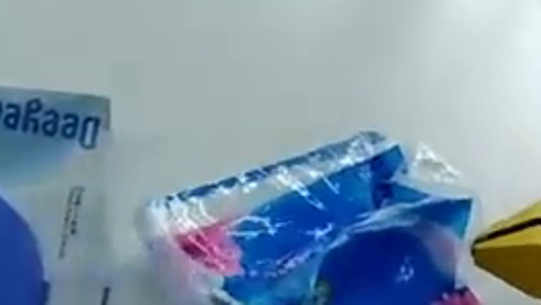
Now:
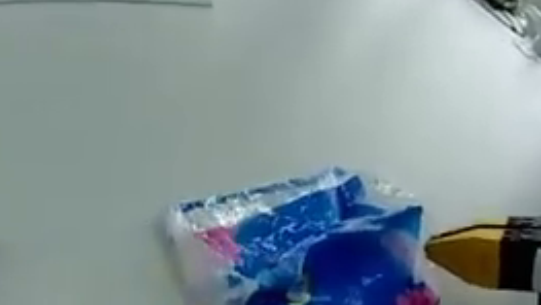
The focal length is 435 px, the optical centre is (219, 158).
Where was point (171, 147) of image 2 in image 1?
[273, 83]
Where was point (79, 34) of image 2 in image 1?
out of view
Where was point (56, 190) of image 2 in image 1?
[178, 106]
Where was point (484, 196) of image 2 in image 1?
out of view
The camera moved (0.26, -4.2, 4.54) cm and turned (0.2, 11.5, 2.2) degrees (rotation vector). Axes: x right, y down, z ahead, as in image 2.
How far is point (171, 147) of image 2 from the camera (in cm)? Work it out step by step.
Match in image 1: (273, 83)
Lens distortion: small
With the camera's turn undone = (273, 83) rotated by (-0.2, -11.5, -2.2) degrees = (182, 85)
Parallax in y = 85 - 147 = -62 px
Pixels from centre = 85 - 158 = -73 px
Depth = (focal length * move down - pixels from centre * move ahead) / parallax = (435 * (-4.2) - (-73) * 4.54) / (-62) = (-1827 - (-331.42)) / (-62) = -1495.58 / (-62) = 24.1 cm
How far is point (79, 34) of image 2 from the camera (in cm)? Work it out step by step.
Match in image 1: out of view, so can't triangulate
Depth by eye: about 27.2 cm
